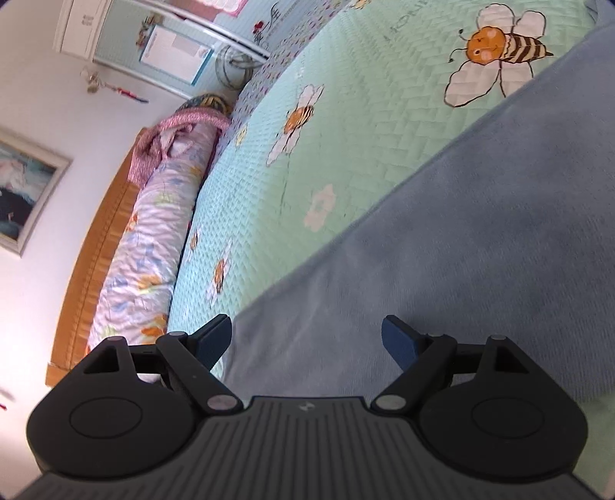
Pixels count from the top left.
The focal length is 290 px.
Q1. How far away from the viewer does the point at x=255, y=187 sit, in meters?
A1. I'd say 0.550 meters.

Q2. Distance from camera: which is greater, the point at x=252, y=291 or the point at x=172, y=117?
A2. The point at x=172, y=117 is more distant.

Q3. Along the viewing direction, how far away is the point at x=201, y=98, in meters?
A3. The depth is 1.401 meters.

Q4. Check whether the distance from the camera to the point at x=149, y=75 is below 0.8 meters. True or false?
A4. false

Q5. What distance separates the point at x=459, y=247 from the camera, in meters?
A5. 0.138 meters.

